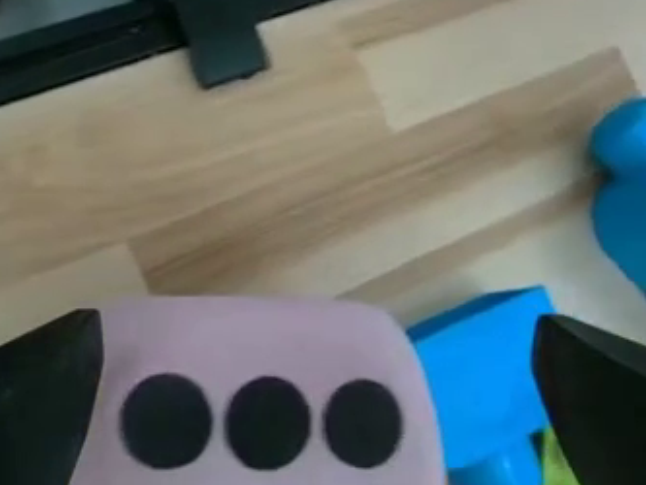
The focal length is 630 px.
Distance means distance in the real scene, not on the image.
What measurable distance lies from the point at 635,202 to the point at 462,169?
0.194 feet

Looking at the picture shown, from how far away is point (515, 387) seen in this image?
192 millimetres

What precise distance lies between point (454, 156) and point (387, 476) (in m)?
0.138

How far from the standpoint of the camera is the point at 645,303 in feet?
0.817

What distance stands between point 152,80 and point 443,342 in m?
0.123

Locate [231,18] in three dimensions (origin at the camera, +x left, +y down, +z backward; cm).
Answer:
(3.1, -7.4, -20.6)

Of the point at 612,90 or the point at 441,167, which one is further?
the point at 612,90

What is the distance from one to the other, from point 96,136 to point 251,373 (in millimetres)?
109

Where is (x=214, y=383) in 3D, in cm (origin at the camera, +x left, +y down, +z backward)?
(2.1, 2.6, -11.8)

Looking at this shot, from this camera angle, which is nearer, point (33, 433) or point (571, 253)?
point (33, 433)

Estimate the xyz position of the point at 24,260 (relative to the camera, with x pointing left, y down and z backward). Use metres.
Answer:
(0.089, 0.006, -0.179)

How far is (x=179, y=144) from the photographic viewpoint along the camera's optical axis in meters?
0.200

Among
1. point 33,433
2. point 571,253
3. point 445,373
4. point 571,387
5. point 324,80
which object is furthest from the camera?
point 571,253

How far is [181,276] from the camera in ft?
0.636

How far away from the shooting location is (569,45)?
25.9 cm

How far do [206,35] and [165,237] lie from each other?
0.222 feet

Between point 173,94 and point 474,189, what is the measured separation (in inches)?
4.40

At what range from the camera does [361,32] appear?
0.229 metres

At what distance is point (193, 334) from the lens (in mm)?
119

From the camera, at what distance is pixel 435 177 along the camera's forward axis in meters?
0.229

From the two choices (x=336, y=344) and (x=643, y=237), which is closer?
(x=336, y=344)

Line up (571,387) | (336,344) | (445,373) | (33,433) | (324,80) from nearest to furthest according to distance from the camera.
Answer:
(33,433)
(571,387)
(336,344)
(445,373)
(324,80)

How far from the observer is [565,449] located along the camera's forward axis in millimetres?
103
